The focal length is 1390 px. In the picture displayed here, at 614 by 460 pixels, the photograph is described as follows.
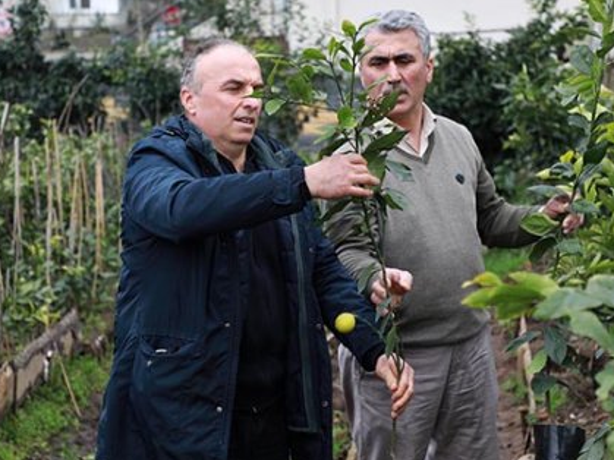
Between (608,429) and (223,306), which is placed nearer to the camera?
(608,429)

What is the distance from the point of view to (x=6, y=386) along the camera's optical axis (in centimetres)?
669

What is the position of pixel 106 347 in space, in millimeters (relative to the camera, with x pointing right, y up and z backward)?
(-1187, -698, -8223)

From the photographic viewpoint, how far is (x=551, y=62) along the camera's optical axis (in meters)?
11.1

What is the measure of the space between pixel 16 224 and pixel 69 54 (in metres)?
7.92

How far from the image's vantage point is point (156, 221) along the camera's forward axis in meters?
3.38

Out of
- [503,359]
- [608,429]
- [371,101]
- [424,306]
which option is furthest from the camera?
[503,359]

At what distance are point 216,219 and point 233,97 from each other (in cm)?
59

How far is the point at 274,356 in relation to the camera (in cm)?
380

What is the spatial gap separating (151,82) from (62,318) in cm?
648

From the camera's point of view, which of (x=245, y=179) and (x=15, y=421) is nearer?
(x=245, y=179)

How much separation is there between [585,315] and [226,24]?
12.1 metres

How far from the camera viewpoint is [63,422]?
7006 mm

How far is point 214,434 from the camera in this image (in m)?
3.61

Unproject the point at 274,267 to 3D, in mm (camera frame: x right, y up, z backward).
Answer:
(-89, -103, -3823)

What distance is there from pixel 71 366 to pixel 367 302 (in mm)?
3970

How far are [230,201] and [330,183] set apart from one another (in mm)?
249

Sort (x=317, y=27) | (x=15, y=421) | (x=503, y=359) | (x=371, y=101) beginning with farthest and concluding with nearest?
(x=317, y=27)
(x=503, y=359)
(x=15, y=421)
(x=371, y=101)

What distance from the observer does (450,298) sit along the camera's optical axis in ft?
14.2

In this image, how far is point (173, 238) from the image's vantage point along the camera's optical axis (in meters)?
3.35

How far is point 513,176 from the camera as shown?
10961 mm

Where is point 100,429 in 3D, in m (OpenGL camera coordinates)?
(-0.56, -0.54, -3.75)

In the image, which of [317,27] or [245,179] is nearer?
[245,179]
